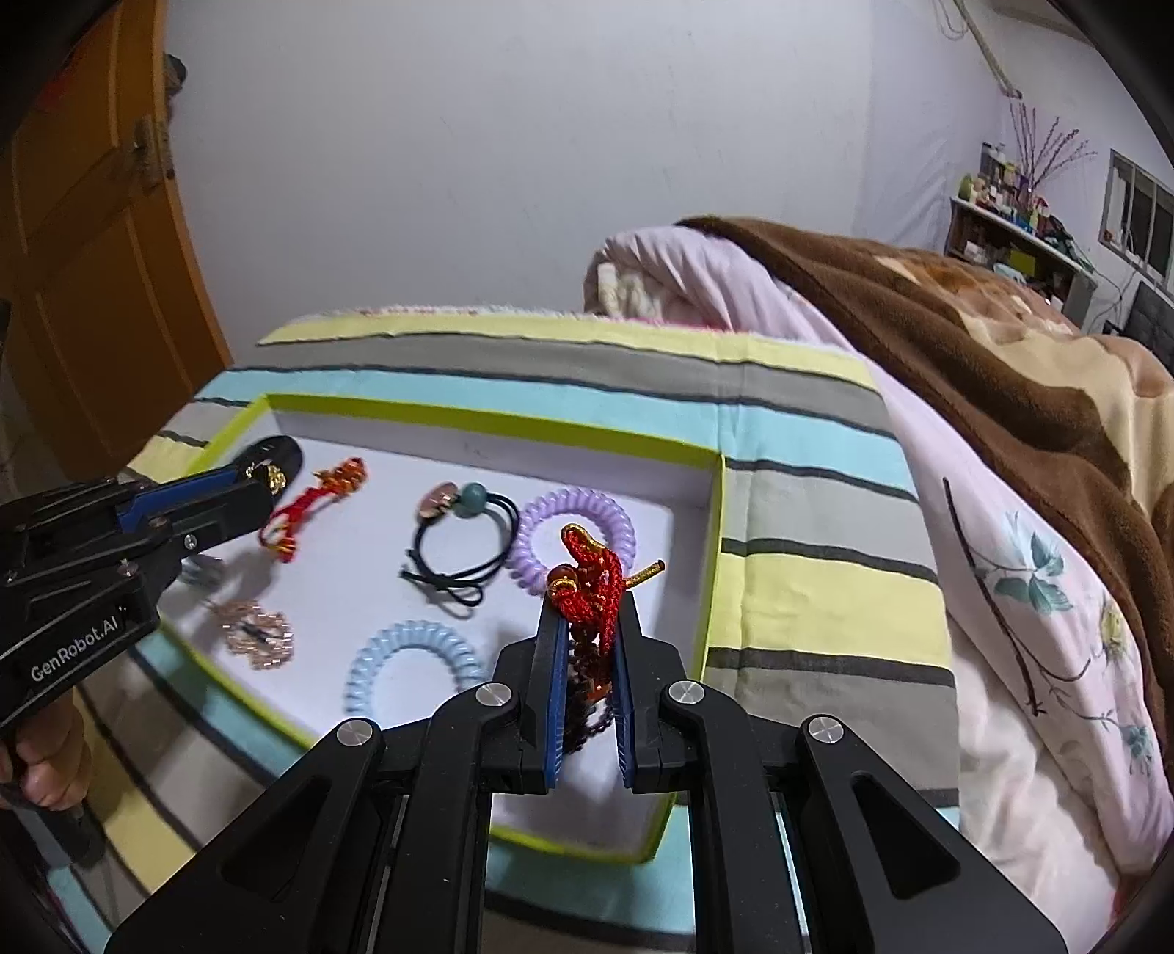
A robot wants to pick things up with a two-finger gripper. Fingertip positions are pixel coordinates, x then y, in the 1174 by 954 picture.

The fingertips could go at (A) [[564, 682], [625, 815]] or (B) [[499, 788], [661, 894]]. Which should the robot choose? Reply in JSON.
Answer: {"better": "B", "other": "finger_hits_object"}

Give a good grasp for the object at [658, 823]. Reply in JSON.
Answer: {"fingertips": [[583, 800], [602, 899]]}

